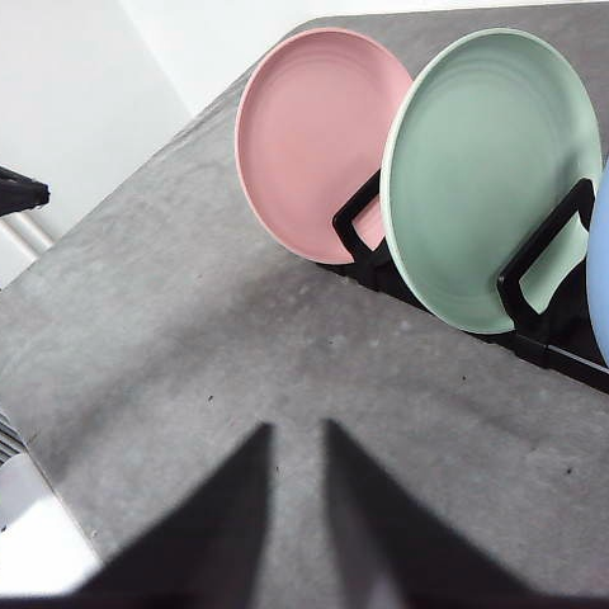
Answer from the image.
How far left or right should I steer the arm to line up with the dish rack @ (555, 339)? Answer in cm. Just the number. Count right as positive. +17.7
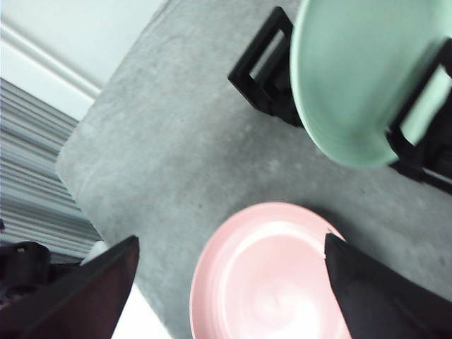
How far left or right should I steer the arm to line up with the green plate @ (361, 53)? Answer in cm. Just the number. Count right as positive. +11.7
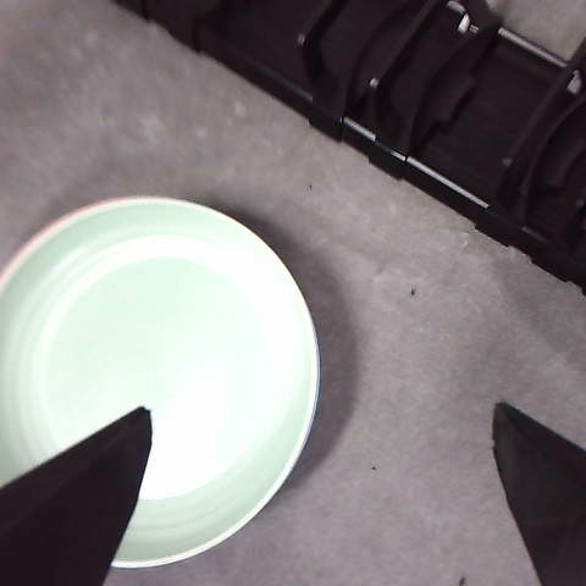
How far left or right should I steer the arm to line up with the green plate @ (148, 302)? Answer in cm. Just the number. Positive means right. -11.0
